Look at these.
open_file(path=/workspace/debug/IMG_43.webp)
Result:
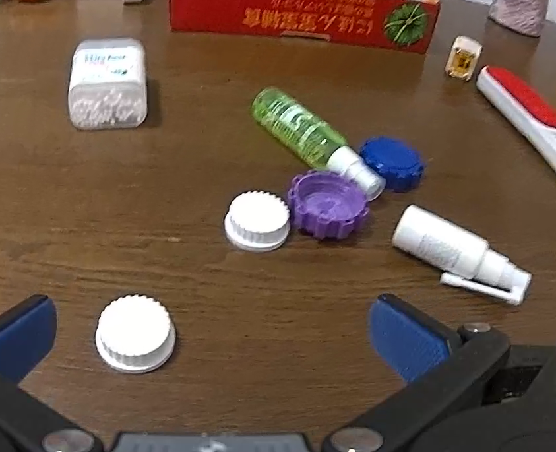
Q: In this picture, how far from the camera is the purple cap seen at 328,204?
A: 341mm
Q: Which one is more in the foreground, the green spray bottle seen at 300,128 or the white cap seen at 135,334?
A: the white cap
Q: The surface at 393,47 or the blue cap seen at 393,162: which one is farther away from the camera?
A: the surface at 393,47
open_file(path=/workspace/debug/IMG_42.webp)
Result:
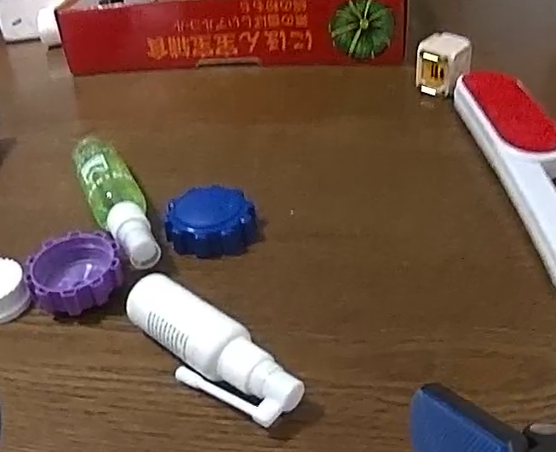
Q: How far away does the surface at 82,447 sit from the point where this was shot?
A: 259mm
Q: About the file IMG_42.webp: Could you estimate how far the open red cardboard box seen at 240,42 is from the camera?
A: 563mm
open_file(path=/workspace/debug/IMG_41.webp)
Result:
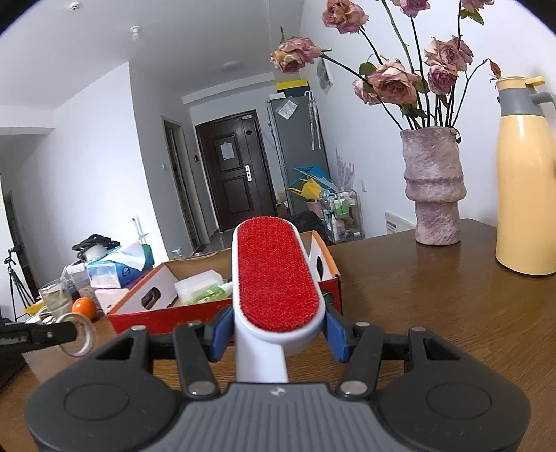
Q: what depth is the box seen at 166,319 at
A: 305mm
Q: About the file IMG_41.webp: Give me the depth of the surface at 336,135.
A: 2198mm
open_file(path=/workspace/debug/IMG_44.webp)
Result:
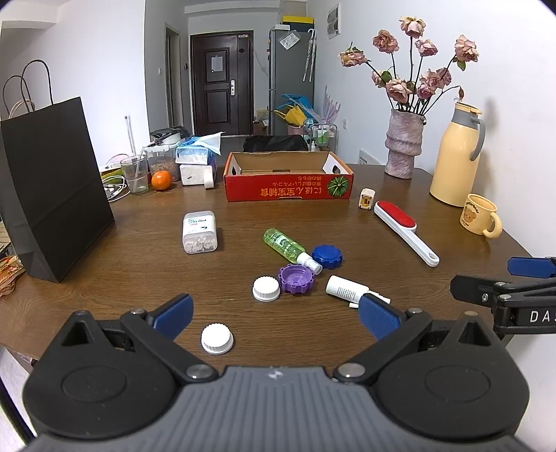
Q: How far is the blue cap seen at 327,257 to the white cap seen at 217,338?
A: 232mm
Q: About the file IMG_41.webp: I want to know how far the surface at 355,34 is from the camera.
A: 1025mm
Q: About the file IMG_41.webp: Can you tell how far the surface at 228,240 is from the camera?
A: 4064mm
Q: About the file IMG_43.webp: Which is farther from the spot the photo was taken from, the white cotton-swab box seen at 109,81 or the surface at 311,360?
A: the white cotton-swab box seen at 109,81
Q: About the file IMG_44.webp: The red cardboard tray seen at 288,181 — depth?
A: 636mm
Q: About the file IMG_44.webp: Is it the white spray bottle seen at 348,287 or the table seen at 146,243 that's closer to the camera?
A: the white spray bottle
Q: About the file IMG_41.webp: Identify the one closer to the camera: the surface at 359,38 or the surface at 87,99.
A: the surface at 359,38
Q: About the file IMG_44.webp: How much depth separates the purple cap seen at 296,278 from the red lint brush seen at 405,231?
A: 102mm
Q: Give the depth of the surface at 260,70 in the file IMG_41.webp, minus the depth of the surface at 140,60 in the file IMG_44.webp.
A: 1464mm
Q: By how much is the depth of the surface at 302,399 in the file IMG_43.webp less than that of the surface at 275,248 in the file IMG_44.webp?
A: 226mm
